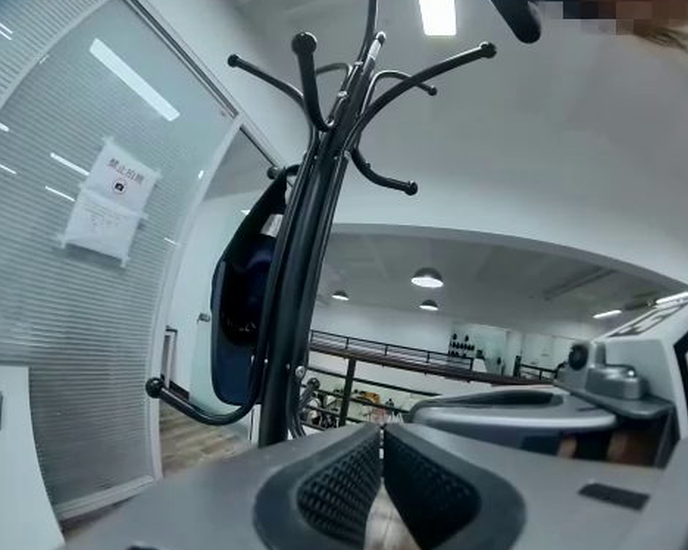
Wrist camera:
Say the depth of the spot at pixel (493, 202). 1.80 m.
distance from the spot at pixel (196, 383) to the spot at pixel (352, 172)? 2.76 m.
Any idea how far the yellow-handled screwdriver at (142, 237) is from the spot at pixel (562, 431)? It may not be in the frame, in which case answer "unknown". unknown
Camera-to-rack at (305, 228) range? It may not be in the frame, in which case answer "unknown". 0.23 m.
